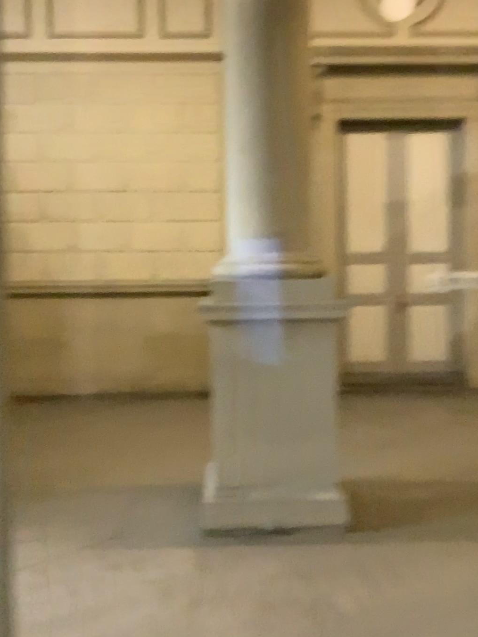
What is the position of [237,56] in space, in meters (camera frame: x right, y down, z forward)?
(-0.01, -1.55, 4.43)

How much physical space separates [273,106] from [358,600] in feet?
8.94

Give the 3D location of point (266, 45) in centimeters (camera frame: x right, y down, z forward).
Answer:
(16, -161, 443)

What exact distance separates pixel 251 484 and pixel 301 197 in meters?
1.71

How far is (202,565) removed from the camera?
395 cm

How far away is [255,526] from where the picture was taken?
441 centimetres

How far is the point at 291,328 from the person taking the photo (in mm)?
4403

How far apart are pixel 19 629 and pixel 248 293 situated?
207 centimetres

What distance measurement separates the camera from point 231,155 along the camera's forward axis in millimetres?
4494

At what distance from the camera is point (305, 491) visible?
4.46 m

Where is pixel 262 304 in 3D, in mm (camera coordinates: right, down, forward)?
(138, -85, 4394)

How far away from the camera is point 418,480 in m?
4.95

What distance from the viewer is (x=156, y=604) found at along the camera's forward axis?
3.52 metres

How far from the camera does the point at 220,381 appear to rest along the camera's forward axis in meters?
4.45

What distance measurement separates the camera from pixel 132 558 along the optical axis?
4.05m
